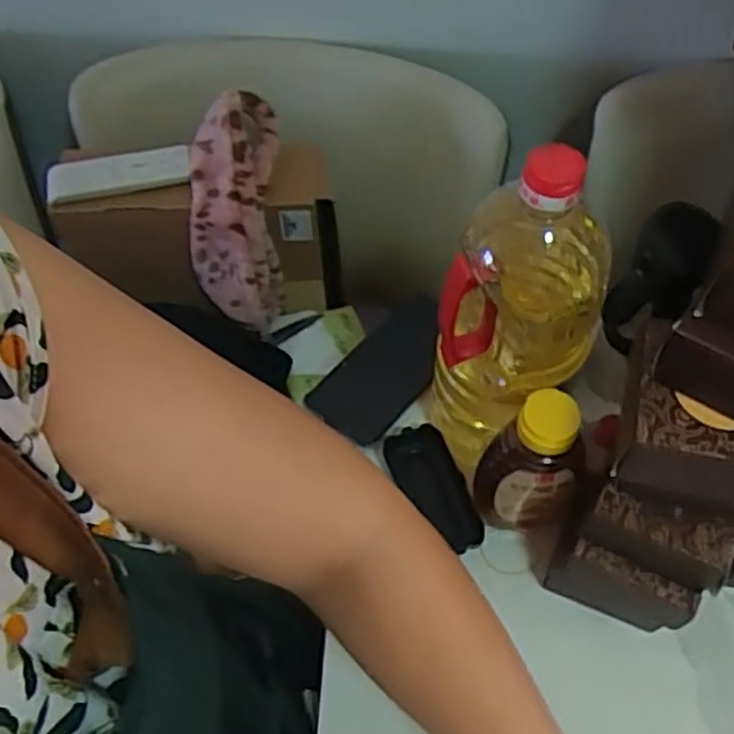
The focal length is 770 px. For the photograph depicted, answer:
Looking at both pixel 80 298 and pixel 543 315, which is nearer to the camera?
pixel 80 298

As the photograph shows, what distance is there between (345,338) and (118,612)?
55.0 centimetres

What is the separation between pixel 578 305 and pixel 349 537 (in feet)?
0.794

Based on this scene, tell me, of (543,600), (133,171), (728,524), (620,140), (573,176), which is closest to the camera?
(573,176)

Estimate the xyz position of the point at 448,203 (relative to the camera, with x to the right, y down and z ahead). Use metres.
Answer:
(0.088, -0.175, 0.830)

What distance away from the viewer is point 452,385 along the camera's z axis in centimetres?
58.5

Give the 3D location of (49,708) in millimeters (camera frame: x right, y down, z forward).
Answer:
(-113, 121, 271)

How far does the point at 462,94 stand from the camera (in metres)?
0.777

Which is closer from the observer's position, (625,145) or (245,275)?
(245,275)

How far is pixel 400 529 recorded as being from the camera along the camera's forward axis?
389 mm

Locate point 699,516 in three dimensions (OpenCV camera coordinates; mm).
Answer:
(206, 93, 473)

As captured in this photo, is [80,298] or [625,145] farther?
[625,145]

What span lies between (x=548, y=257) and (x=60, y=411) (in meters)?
0.334

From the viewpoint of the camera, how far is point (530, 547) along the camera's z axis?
607 mm

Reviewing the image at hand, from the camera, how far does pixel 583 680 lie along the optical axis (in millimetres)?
563

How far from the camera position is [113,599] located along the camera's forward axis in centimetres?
29.5

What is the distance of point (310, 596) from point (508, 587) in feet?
0.796

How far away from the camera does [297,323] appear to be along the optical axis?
813 mm

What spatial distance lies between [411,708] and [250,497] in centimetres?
16.3

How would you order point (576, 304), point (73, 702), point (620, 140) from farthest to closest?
point (620, 140)
point (576, 304)
point (73, 702)

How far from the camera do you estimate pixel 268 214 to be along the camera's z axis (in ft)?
2.473

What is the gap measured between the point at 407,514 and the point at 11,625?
19.6cm

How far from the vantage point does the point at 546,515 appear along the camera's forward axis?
596 mm
